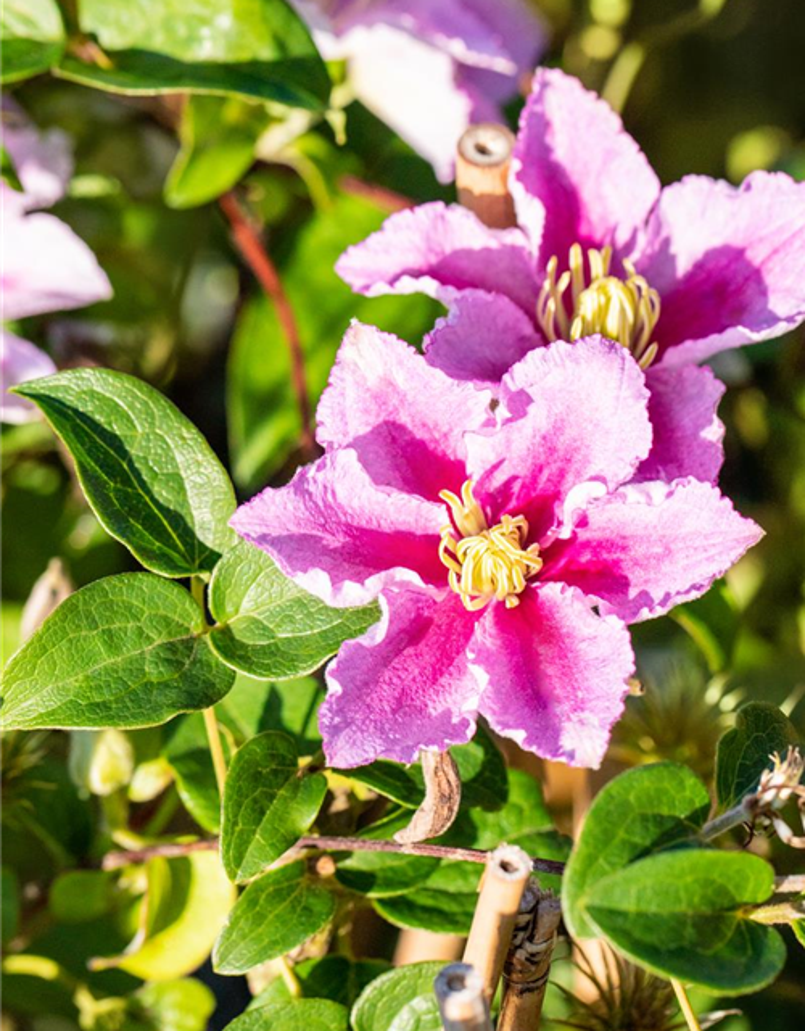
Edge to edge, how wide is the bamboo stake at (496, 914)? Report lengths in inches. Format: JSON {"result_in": 0.3}
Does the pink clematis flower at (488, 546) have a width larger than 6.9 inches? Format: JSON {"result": false}
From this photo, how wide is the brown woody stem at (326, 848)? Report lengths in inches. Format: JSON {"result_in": 0.1}
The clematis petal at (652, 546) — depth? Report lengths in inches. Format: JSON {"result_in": 16.3}
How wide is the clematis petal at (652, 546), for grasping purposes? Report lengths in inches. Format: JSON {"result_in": 1.1}
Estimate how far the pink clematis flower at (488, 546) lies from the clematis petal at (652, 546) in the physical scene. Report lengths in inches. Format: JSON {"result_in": 1.4}
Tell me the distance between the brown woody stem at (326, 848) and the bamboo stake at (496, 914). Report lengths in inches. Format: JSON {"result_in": 2.7}
